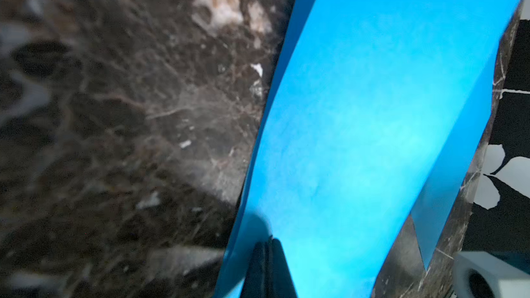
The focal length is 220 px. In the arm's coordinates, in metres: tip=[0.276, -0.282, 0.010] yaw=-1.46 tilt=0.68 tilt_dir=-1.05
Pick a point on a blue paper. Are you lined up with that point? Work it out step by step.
Blue paper: at (389, 51)
Spot straight below the gripper: (260, 246)
Gap right in the image ≈ 0.045 m
Gap up in the image ≈ 0.079 m
Image right, in the arm's axes = (cos(yaw), sin(yaw)) = (cos(-1.46), sin(-1.46)) = (0.111, -0.994)
Image up, in the arm's axes = (-sin(yaw), cos(yaw)) = (0.994, 0.111)
Move = gap right × image right + gap up × image up = 0.045 × (0.111, -0.994) + 0.079 × (0.994, 0.111) = (0.084, -0.036) m
New position = tip + move = (0.276, -0.282) + (0.084, -0.036) = (0.360, -0.318) m
Length of the move = √(0.084² + (-0.036)²) = 0.091 m
Lined up (within 0.02 m)? 0.091 ≥ 0.02, so no
